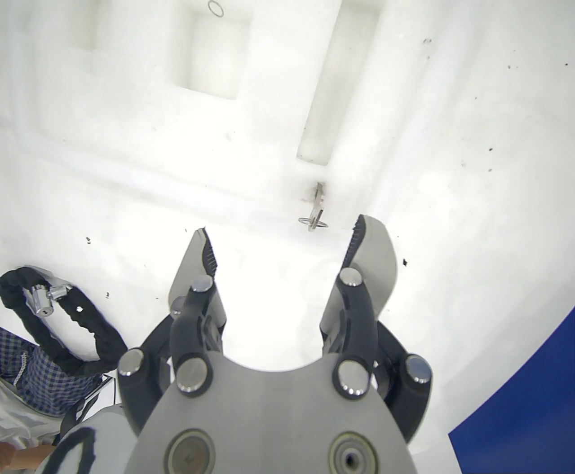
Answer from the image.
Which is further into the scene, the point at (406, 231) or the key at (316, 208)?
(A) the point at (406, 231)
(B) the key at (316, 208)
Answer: A
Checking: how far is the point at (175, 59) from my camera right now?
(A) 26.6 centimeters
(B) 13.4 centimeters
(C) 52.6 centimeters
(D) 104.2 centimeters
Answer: B
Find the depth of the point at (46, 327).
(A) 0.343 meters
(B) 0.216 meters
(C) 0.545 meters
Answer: A
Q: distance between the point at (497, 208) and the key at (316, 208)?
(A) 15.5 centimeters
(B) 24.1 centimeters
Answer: A
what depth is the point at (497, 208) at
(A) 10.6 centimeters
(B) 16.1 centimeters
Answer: B
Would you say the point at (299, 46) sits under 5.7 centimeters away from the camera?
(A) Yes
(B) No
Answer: B
